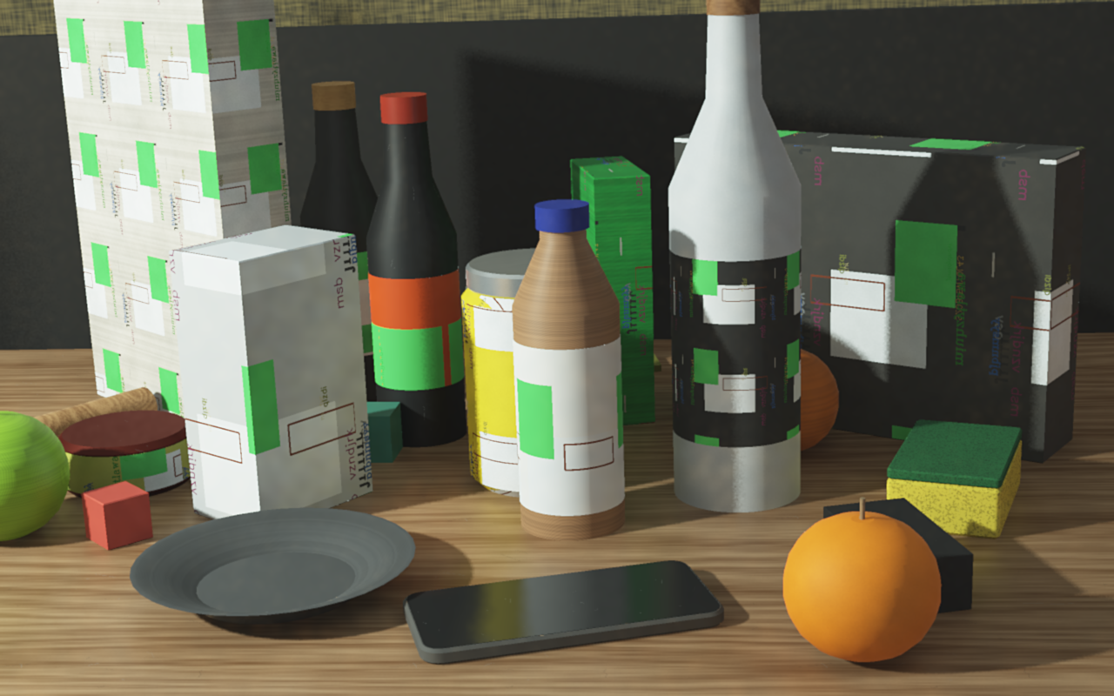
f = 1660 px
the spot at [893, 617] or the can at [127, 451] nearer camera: spot at [893, 617]
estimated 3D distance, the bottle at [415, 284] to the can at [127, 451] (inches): 8.3
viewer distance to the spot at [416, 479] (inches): 41.1
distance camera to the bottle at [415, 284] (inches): 42.4
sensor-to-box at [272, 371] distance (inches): 37.3
